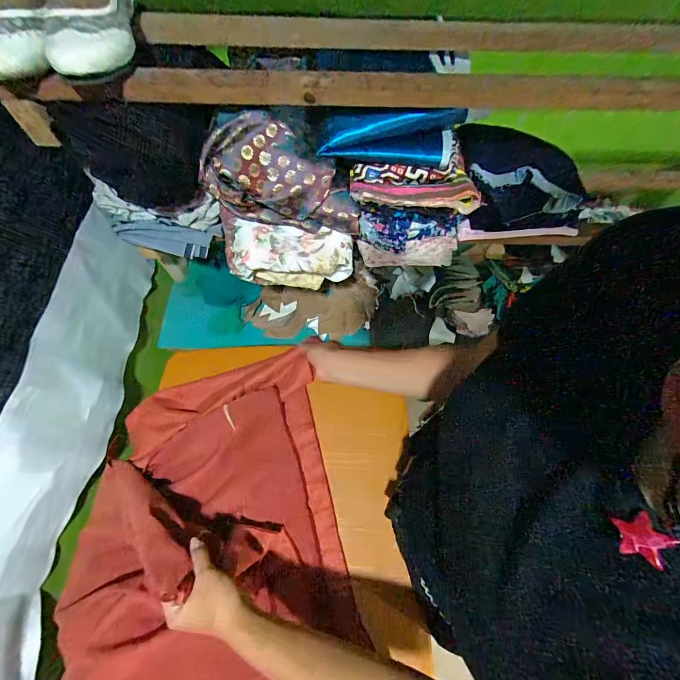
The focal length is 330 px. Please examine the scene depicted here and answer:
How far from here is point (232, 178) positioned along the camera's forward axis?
0.432 meters

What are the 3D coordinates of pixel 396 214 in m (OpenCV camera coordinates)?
(0.089, -0.198, 0.517)

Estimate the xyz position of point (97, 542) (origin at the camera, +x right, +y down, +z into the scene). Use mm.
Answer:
(-379, 317, 512)

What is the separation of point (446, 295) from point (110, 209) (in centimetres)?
70.2

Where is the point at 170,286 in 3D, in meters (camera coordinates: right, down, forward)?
(-0.458, -0.144, 0.887)

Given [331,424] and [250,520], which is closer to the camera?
[250,520]

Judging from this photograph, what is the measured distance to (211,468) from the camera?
0.535m

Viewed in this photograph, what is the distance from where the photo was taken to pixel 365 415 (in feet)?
1.999

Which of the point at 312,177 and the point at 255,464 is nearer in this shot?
the point at 312,177

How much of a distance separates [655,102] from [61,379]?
1021 mm

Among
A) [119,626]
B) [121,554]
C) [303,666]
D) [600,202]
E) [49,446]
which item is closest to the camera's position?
[303,666]

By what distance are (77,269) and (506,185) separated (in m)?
0.797

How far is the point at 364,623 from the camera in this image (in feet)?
1.525

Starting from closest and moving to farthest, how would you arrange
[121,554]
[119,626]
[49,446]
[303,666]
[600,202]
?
[303,666] < [119,626] < [121,554] < [49,446] < [600,202]

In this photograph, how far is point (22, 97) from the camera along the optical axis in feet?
1.297

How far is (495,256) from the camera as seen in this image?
895 mm

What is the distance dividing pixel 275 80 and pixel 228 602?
1.931 feet

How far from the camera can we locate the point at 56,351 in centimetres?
58.6

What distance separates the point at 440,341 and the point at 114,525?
0.702 meters

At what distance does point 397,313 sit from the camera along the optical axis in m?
0.799

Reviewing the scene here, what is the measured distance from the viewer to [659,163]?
83.3cm

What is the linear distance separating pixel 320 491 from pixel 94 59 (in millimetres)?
624

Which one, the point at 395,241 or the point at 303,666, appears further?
the point at 395,241
